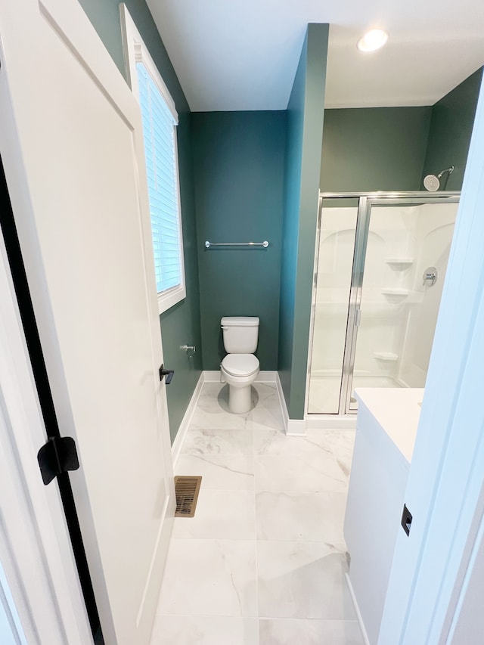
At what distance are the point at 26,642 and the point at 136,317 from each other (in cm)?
75

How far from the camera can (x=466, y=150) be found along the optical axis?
1.98 m

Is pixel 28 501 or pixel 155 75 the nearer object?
pixel 28 501

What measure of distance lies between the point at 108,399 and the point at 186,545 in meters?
1.07

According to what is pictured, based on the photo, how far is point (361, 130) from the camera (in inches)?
93.1

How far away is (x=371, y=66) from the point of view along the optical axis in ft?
5.95

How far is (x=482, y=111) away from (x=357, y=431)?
3.33ft

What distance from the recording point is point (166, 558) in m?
1.23

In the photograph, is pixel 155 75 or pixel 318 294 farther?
pixel 318 294

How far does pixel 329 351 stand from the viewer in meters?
2.37

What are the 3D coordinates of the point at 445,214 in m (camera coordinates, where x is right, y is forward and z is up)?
(1.60, 2.06, 0.85)

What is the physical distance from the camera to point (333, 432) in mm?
2094

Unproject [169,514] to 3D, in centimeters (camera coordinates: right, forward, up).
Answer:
(-36, 129, -94)

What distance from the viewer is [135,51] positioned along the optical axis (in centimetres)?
119

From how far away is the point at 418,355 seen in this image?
8.05 feet

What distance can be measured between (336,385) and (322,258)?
42.8 inches

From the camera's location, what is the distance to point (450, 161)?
6.98ft

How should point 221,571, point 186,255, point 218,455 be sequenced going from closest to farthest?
point 221,571, point 218,455, point 186,255

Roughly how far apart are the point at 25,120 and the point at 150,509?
122 centimetres

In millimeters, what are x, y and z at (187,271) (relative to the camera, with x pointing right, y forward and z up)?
(-464, 2262, 435)

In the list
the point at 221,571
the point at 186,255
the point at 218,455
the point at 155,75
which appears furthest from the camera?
the point at 186,255

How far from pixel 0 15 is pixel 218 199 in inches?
89.4

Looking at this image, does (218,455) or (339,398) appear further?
(339,398)
